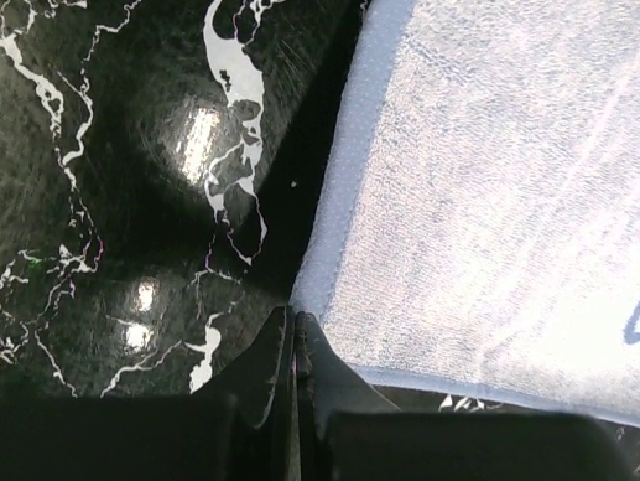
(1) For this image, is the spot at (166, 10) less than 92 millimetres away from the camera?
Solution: No
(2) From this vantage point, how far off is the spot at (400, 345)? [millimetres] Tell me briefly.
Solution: From the lens, the spot at (400, 345) is about 218 millimetres away.
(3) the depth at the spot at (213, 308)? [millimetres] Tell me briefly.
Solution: The spot at (213, 308) sits 181 millimetres from the camera.
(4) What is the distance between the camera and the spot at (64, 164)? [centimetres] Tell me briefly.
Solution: The estimated depth of the spot at (64, 164) from the camera is 14.5 centimetres.
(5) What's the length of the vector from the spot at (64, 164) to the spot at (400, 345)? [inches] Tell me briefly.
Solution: Going straight from the spot at (64, 164) to the spot at (400, 345) covers 6.0 inches.
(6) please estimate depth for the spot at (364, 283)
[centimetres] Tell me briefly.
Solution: The spot at (364, 283) appears at a camera distance of 20.1 centimetres.
